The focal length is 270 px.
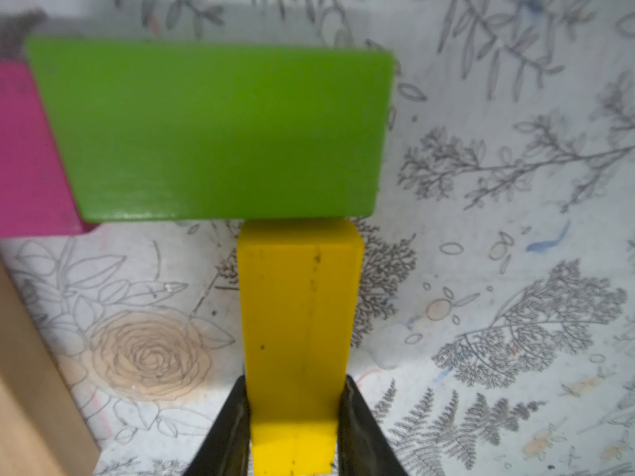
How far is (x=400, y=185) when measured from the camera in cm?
7.5

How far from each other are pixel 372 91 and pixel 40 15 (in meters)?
0.065

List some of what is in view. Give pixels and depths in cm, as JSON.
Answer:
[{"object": "green block", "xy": [222, 131], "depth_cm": 4.9}]

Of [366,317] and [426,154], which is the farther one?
[366,317]

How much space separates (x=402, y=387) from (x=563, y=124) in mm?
97

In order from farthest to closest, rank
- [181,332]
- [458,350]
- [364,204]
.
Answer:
[458,350] → [181,332] → [364,204]

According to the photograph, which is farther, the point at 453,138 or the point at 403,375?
the point at 403,375

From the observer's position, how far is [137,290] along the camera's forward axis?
73 mm

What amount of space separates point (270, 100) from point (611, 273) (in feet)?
0.433

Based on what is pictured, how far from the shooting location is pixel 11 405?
0.065 meters

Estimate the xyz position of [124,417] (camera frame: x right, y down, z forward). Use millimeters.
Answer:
(-71, 62, 92)

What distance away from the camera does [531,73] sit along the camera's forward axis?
2.75 inches

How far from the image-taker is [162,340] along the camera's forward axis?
0.082m

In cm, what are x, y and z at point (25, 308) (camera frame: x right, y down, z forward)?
(-8.3, 1.9, 6.9)

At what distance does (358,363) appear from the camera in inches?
4.02

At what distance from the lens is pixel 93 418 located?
0.090m

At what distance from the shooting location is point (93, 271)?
6.8 cm

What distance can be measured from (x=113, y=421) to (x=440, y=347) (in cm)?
12.5
